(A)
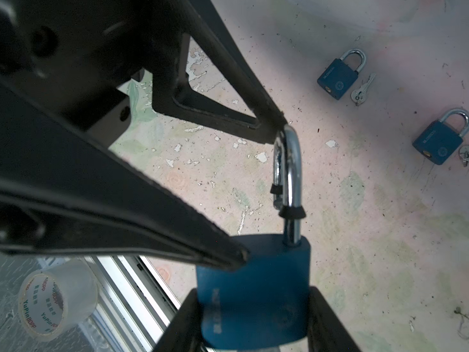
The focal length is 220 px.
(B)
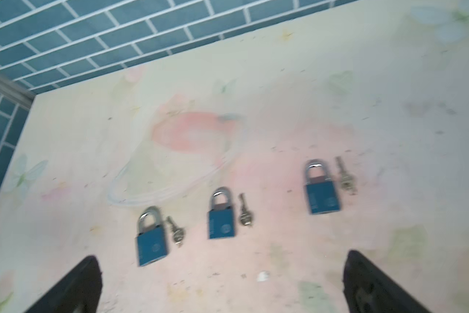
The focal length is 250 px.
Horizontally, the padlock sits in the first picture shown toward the right.
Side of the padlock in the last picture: left.
